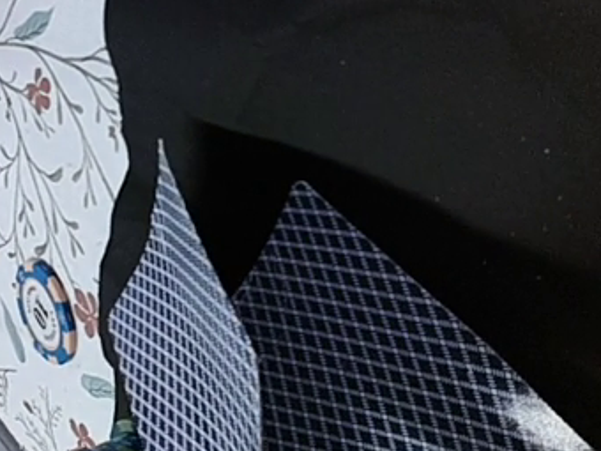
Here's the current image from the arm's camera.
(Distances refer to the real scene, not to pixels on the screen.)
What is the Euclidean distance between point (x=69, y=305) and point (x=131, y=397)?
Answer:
7.8 centimetres
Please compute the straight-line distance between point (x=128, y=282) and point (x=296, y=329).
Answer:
4.5 centimetres
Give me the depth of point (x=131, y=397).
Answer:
12.6 centimetres
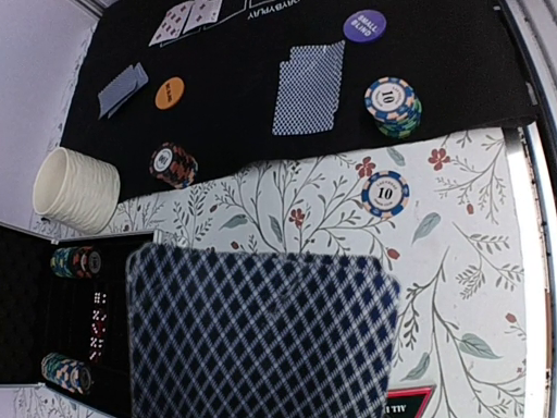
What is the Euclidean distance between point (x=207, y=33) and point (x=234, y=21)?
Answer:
4.5 centimetres
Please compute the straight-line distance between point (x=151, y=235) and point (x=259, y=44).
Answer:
25.2 centimetres
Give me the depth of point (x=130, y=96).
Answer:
50.2 centimetres
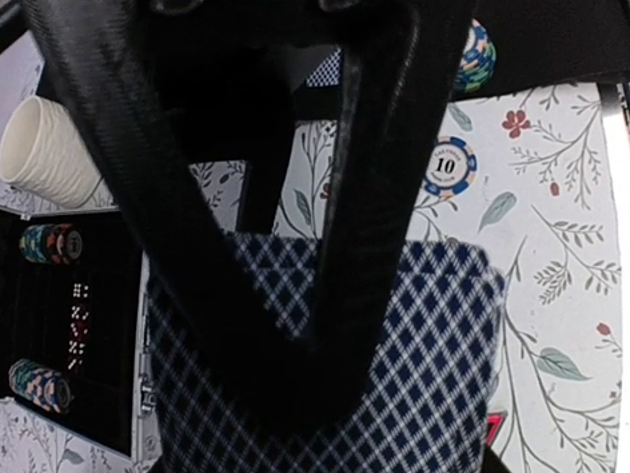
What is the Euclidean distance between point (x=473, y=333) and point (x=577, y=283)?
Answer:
21.0 centimetres
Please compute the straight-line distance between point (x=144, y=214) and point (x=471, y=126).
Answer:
26.0 centimetres
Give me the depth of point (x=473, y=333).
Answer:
6.2 centimetres
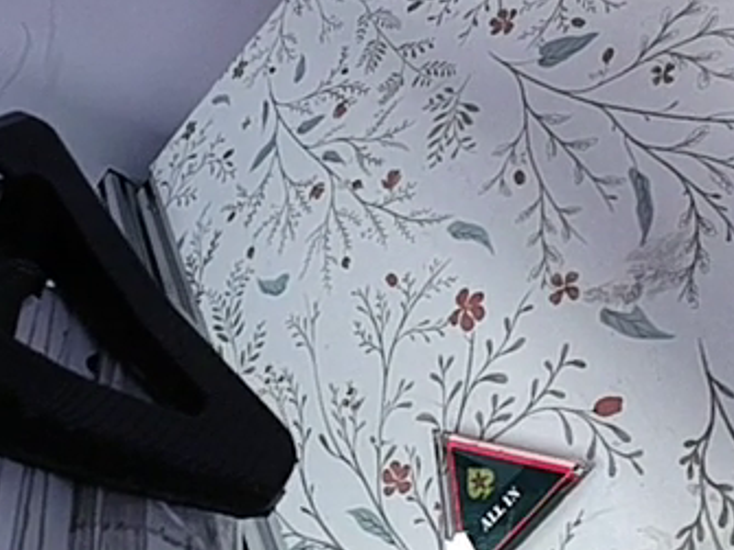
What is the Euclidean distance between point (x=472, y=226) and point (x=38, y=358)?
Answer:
26.8 centimetres
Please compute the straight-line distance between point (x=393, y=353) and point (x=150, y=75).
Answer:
41.1 centimetres
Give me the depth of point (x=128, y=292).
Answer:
11.1 centimetres
